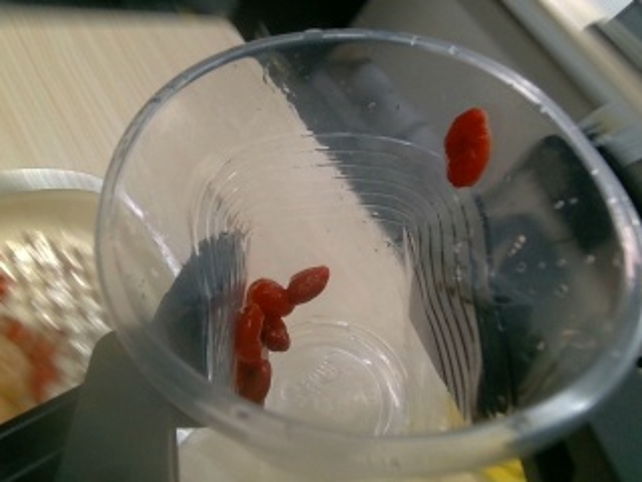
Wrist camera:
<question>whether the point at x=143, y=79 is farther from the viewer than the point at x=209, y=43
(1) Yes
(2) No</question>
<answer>2</answer>
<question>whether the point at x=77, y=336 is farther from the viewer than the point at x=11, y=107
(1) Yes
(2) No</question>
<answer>2</answer>
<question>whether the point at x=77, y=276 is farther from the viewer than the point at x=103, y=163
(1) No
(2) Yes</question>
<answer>1</answer>
